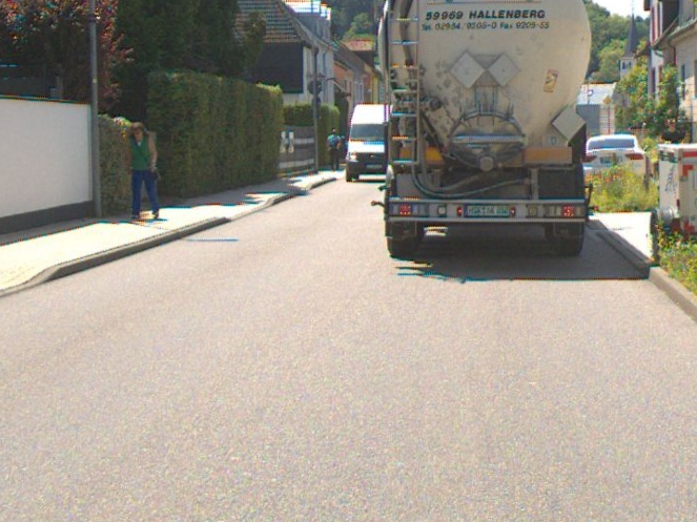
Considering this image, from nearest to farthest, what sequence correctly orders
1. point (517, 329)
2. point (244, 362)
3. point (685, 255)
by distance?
point (244, 362) → point (517, 329) → point (685, 255)

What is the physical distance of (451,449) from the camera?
8692mm

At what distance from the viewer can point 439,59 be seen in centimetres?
1909

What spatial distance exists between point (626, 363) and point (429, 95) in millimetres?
8057

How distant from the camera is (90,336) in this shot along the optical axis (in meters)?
13.6

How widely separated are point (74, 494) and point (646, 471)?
2547 mm

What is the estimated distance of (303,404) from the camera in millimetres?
9929

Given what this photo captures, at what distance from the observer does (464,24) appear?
18.9 meters

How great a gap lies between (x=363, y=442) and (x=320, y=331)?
4911 millimetres

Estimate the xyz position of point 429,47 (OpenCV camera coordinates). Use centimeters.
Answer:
(91, -229, 1909)

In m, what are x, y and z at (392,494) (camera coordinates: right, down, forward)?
(0.19, 0.95, 7.36)

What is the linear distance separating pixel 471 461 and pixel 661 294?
28.4ft

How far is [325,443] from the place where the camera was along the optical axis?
28.4ft

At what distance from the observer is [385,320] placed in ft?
47.5

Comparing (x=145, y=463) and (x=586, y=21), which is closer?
(x=145, y=463)

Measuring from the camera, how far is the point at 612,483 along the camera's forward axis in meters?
7.59

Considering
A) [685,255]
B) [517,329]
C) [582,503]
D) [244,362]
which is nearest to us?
[582,503]

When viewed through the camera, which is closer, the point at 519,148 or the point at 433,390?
the point at 433,390

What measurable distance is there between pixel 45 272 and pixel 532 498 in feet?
41.0

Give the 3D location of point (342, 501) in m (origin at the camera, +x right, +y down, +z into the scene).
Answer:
(-0.02, 0.96, 7.22)

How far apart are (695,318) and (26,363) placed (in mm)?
5657

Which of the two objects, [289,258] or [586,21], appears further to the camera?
[289,258]

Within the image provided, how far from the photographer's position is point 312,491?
24.6 feet
